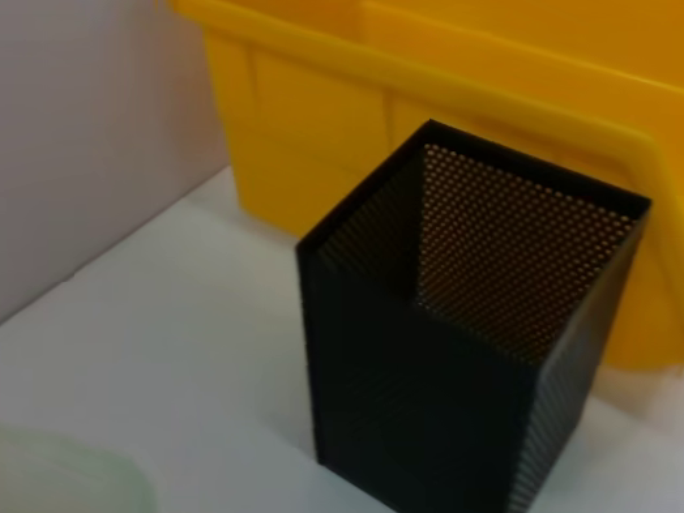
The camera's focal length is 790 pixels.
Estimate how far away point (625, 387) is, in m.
0.32
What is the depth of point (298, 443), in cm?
31.0
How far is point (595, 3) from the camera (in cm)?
35.6
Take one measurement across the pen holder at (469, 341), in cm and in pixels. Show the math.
Real size ≈ 13.3 cm
Edges: (377, 500), (505, 148)
Size in pixels = √((505 − 377)² + (500 − 148)²) = 375 px
